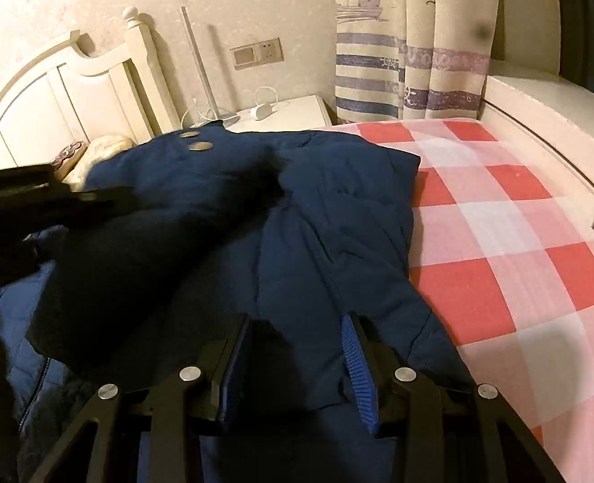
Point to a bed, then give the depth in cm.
(522, 248), 14.3 centimeters

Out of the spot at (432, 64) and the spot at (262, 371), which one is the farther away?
the spot at (432, 64)

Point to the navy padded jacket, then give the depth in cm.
(295, 235), 15.2 centimeters

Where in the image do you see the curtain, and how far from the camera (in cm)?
(412, 44), 25.6 centimeters

